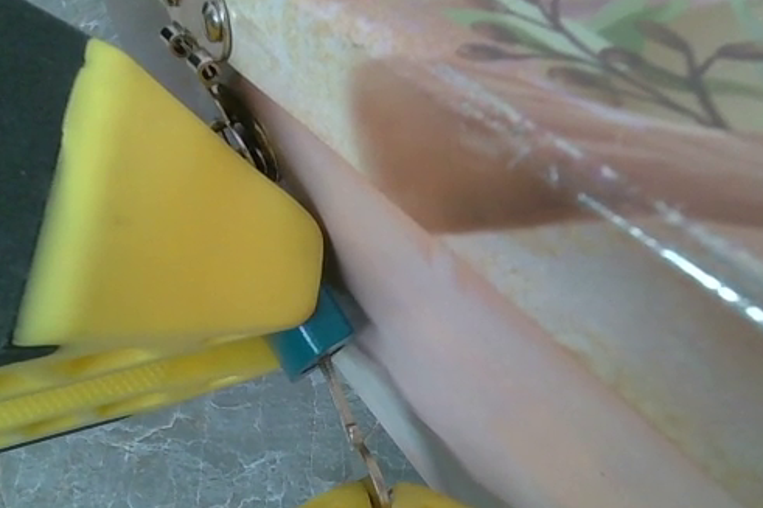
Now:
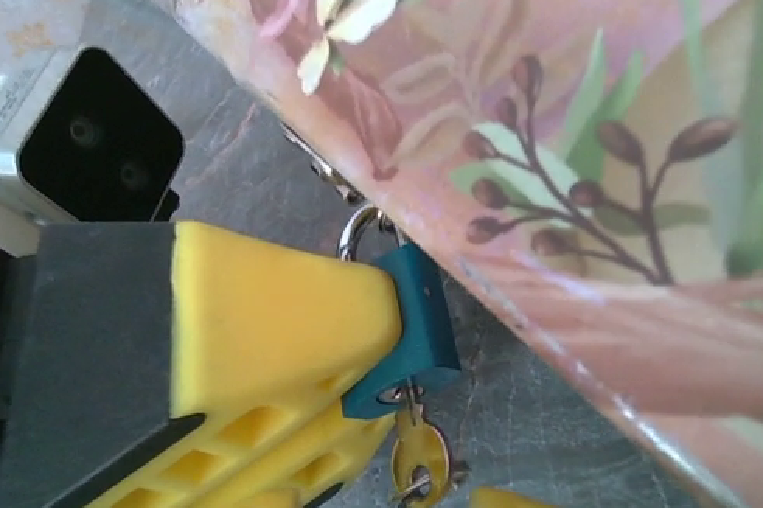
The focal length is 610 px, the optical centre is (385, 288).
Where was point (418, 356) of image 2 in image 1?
moved
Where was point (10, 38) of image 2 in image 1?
out of view
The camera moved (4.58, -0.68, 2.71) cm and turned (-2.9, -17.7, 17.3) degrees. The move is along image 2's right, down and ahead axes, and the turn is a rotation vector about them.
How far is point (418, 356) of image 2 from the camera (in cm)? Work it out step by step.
In image 1: it moved, so can't triangulate
Estimated depth ≈ 10.1 cm
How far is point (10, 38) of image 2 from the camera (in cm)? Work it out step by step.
In image 1: out of view, so can't triangulate
Estimated depth ≈ 66.8 cm
